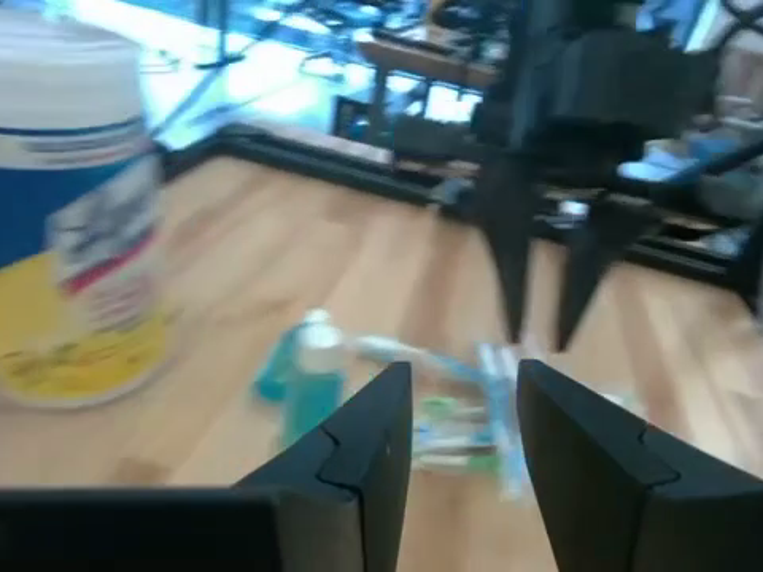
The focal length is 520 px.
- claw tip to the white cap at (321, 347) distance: 0.19 m
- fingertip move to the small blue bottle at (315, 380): 0.07 m left, 0.10 m down, 0.17 m forward
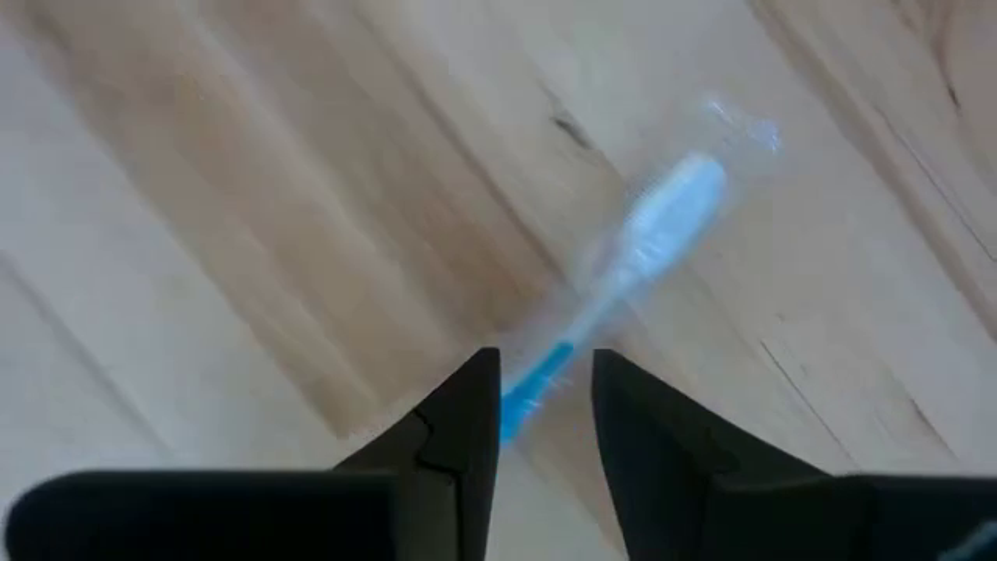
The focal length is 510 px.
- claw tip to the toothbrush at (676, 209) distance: 0.06 m
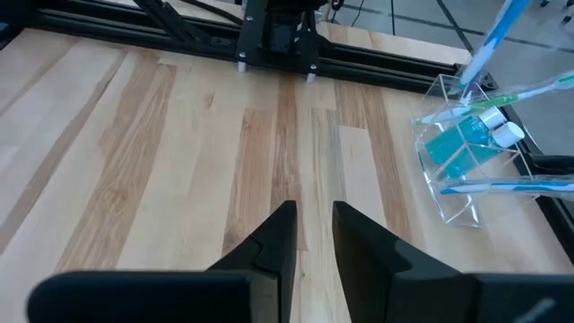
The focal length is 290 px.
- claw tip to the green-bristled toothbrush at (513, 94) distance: 0.36 m
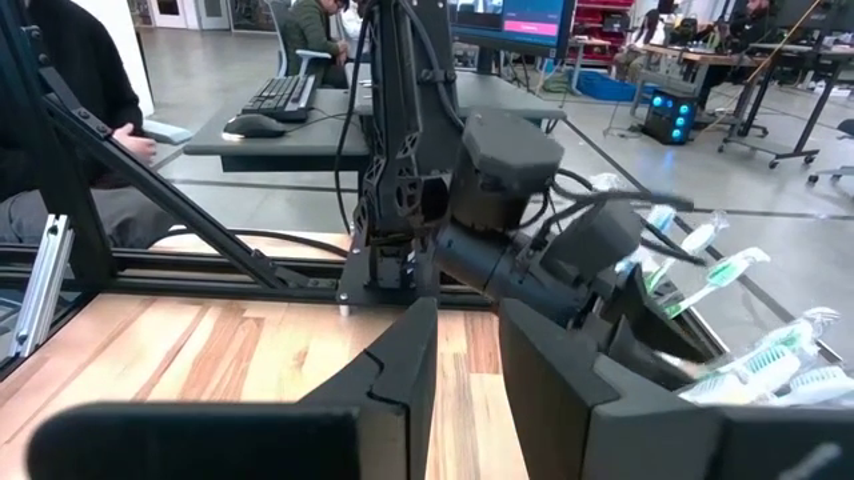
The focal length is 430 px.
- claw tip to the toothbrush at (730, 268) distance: 0.35 m
